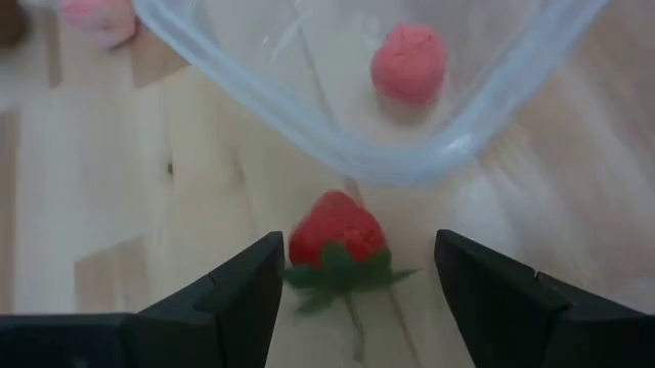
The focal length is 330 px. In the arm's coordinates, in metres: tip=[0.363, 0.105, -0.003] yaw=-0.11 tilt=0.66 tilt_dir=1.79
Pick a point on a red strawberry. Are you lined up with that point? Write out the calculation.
Red strawberry: at (340, 223)
Going straight down, the gripper lands at: (361, 242)
Offset right in the picture: about -0.008 m
Offset up in the picture: about 0.006 m
Picture right, in the arm's axes = (cos(yaw), sin(yaw)) = (cos(-0.11), sin(-0.11)) = (0.994, -0.110)
Picture up, in the arm's axes = (-sin(yaw), cos(yaw)) = (0.110, 0.994)
Move = offset right * picture right + offset up * picture up = -0.008 * (0.994, -0.110) + 0.006 * (0.110, 0.994) = (-0.007, 0.007) m
Target = tip + move = (0.363, 0.105) + (-0.007, 0.007) = (0.356, 0.112) m
Distance to move = sqrt((-0.007)^2 + 0.007^2) = 0.010 m
Lined up (within 0.02 m)? 0.010 < 0.02, so yes
